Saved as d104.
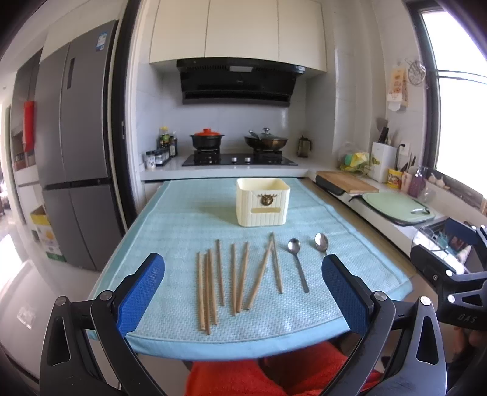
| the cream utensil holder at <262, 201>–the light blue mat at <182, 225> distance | 0.275 m |
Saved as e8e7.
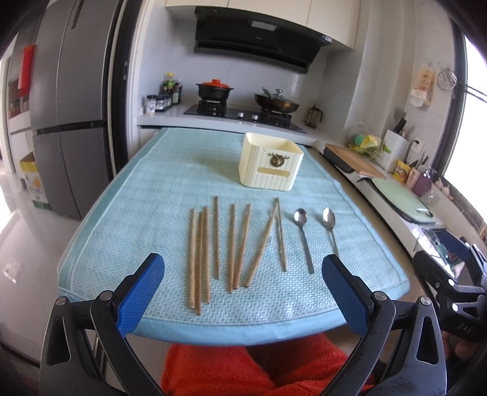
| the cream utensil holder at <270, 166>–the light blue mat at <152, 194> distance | 0.320 m |
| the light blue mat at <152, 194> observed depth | 0.430 m |
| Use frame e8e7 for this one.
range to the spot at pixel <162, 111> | 0.949 m |
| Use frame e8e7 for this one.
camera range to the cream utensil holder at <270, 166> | 0.502 m |
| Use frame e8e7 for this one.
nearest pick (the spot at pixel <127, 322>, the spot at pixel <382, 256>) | the spot at pixel <127, 322> |
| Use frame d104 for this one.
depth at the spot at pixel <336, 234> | 0.560 m |
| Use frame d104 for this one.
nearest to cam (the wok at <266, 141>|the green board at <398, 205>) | the green board |
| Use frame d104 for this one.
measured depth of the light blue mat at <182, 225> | 0.600 m |
